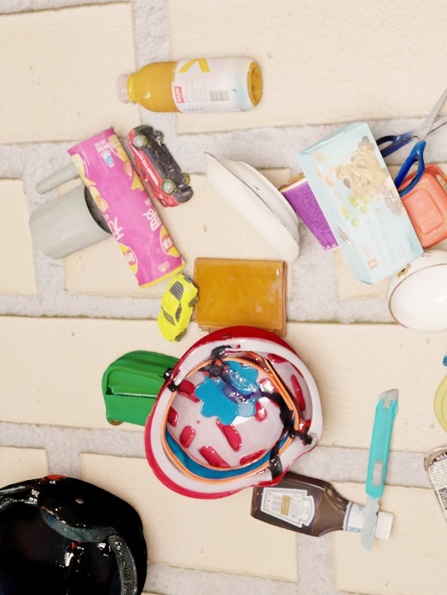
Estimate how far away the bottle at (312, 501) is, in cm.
105.6
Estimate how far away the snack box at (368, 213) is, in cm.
86.6
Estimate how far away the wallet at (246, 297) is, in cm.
103.8
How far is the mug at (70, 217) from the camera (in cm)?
107.2
